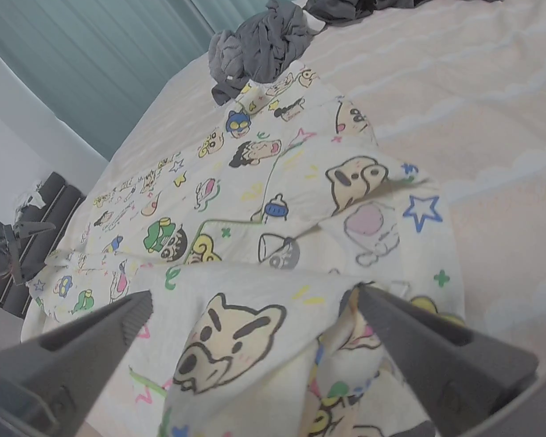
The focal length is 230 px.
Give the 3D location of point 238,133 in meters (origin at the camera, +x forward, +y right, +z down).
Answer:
(0.285, -0.045, -0.111)

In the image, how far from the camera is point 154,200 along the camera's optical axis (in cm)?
30.7

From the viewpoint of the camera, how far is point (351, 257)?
5.03 inches

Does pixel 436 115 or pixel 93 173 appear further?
pixel 93 173

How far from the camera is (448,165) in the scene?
13.6 cm

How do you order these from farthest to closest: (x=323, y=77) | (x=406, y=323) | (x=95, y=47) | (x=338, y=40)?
(x=95, y=47)
(x=338, y=40)
(x=323, y=77)
(x=406, y=323)

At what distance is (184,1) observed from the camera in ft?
3.113

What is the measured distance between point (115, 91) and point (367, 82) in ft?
6.611

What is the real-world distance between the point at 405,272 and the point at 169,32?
5.738 feet

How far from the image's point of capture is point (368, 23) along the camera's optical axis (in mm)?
307

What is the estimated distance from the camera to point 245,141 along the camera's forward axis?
266 mm

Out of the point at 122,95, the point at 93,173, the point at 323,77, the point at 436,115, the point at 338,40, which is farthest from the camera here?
the point at 93,173

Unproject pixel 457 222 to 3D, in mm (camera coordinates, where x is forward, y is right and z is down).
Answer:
(117, 108, 6)

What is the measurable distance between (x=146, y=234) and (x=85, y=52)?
75.97 inches

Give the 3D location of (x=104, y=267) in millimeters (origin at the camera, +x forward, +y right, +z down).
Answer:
(261, -221, 74)

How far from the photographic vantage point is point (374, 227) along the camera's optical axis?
0.438 ft

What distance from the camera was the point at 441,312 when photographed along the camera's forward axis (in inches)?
3.83

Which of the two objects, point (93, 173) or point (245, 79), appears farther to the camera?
point (93, 173)

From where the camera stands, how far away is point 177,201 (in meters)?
0.277

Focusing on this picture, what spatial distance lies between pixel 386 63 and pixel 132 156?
2.056 feet

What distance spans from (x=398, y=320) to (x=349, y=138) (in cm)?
13.0

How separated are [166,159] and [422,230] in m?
0.361

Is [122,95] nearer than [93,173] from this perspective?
Yes
